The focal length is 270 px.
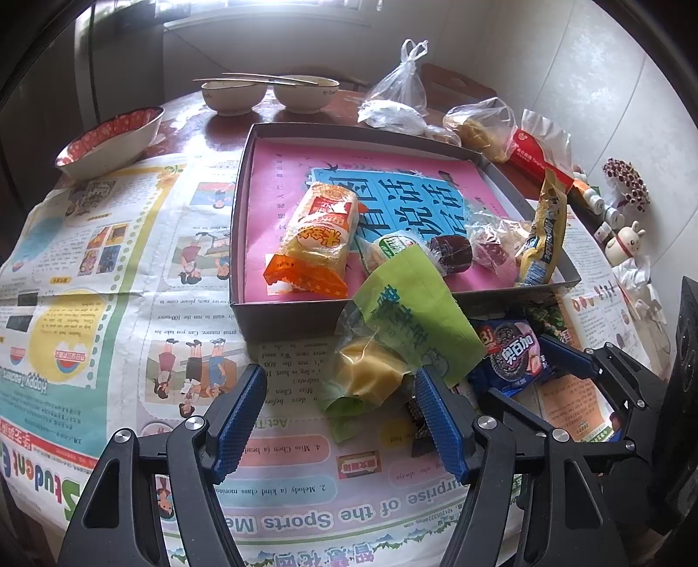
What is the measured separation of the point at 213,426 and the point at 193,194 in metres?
0.214

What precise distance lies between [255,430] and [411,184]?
25.5 cm

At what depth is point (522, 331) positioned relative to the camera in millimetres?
153

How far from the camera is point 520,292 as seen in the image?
0.161 metres

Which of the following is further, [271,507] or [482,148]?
[482,148]

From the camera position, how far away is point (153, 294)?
14.6cm

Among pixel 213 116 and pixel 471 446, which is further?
pixel 213 116

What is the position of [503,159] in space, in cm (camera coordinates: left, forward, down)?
(-31.2, 40.6, -27.2)

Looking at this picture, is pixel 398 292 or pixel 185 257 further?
pixel 185 257

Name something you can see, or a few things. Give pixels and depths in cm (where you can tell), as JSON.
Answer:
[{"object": "green-and-clear snack bag", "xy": [406, 332]}, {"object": "orange packet", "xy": [316, 236], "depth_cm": 14.8}, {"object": "tall yellow packet", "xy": [543, 231], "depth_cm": 16.4}, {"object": "red packet", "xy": [539, 162], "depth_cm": 39.0}, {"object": "red-patterned bowl", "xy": [109, 144]}, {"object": "grey box", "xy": [288, 316], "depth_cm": 12.6}]

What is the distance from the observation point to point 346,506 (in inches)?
4.11

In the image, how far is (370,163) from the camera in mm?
264

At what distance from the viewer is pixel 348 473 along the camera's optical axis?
0.115 metres

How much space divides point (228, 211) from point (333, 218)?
10.1 cm

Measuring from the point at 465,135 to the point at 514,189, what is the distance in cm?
19.8

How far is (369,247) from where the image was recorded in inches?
6.23

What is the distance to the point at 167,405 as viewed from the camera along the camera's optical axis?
11.3 centimetres

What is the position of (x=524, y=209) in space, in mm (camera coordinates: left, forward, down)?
(-215, 255, -106)
